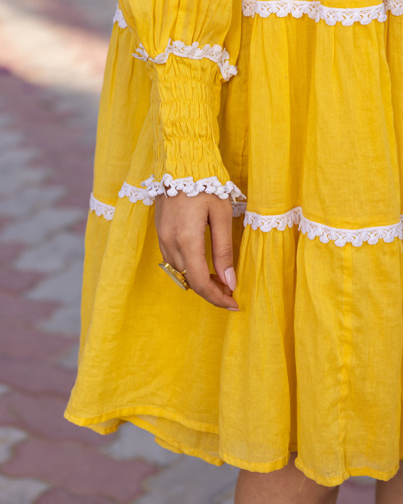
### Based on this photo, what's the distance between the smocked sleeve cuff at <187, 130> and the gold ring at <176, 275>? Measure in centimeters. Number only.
14.4

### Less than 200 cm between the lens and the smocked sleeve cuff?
Yes.

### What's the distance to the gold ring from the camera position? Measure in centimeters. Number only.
92.1

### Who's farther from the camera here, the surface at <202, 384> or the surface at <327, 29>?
surface at <202, 384>

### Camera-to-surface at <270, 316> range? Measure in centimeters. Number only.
93.5

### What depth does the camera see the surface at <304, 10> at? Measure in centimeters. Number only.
91.2

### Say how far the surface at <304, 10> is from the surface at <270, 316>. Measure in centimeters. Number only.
30.3

